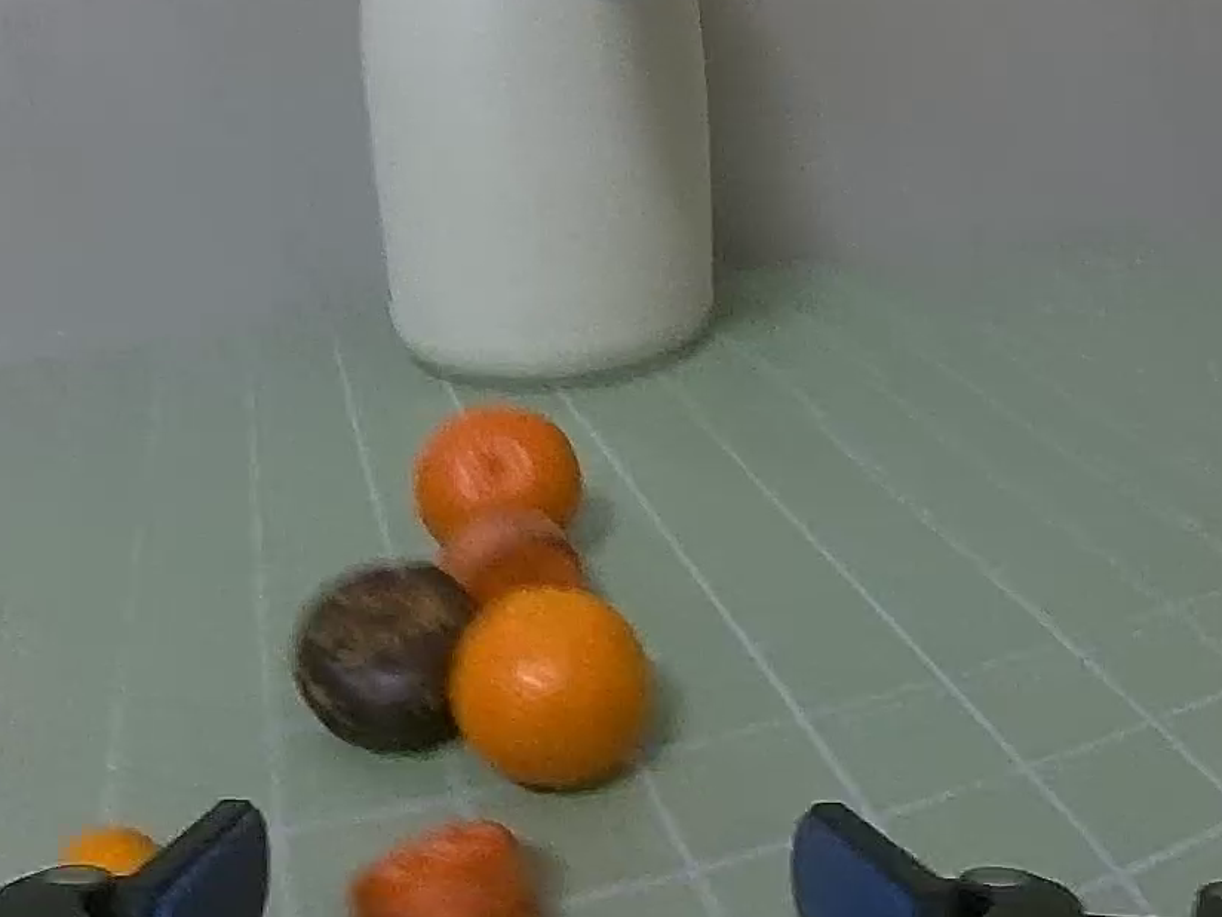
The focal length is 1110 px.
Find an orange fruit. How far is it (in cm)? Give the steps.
Position in the image: (545, 671)
Edges: (549, 588), (549, 787)
Size in the image = 787 - 588 = 199 px
Real size: about 3.7 cm
Distance = focal length * real size / size in the image = 1110 * 3.7 / 199 = 20.6 cm
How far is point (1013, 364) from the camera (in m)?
0.382
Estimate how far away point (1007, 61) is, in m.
0.479
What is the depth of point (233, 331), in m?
0.471
